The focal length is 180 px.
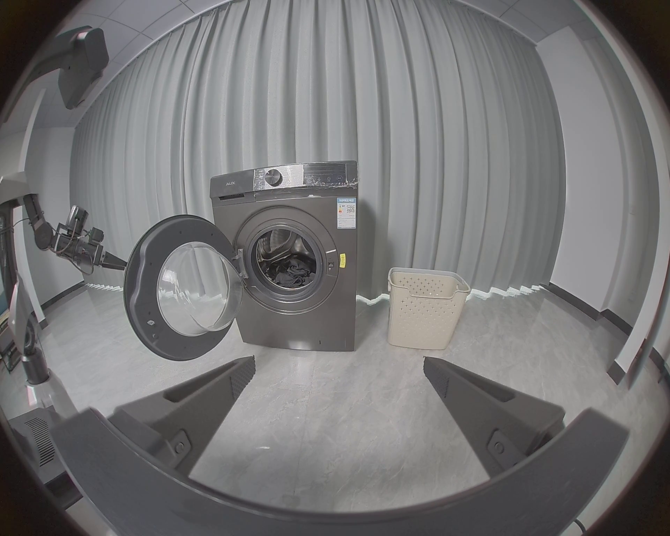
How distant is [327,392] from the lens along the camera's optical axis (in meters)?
0.639

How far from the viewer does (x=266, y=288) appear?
29.93 inches

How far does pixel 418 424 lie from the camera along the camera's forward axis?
1.560 ft

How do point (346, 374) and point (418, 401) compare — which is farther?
point (346, 374)

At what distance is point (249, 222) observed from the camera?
2.170ft

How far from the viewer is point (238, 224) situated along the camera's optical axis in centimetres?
66.0

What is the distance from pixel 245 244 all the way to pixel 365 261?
799mm

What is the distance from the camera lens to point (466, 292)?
2.245 ft

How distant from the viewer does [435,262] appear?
48.86 inches

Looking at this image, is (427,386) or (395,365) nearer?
(427,386)

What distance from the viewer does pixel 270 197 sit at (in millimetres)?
616

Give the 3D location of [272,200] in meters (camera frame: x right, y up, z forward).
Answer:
(-0.229, 0.244, 0.620)

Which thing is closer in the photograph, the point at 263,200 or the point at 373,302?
the point at 263,200

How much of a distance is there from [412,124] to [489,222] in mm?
902

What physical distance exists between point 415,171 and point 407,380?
46.26 inches

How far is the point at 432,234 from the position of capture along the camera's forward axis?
116.8 cm

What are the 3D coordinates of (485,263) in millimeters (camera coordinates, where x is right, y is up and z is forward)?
(1217, 35, 1215)

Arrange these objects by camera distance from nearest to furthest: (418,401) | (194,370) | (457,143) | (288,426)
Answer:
(288,426)
(418,401)
(194,370)
(457,143)

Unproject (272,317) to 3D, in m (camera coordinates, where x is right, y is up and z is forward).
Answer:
(-0.292, -0.230, 0.796)

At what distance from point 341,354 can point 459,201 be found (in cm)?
125.2

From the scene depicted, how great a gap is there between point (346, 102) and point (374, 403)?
157.1cm

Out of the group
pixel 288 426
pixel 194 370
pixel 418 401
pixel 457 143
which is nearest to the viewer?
pixel 288 426

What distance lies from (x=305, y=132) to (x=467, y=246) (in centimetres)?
139.3
